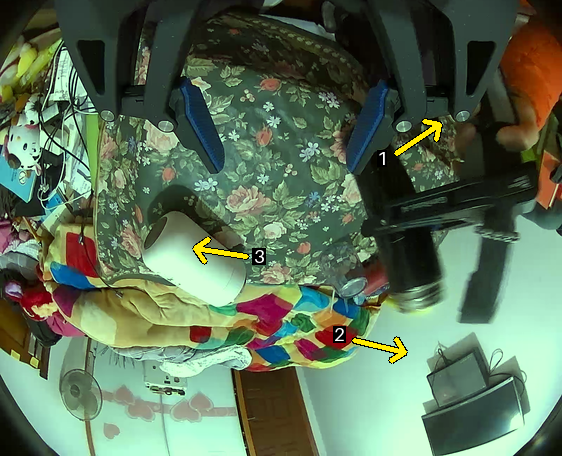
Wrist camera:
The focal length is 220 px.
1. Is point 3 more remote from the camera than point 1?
no
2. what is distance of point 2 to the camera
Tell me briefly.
I'd estimate 125.7 centimeters.
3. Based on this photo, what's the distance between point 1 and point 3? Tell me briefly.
It comes to 51.3 centimeters.
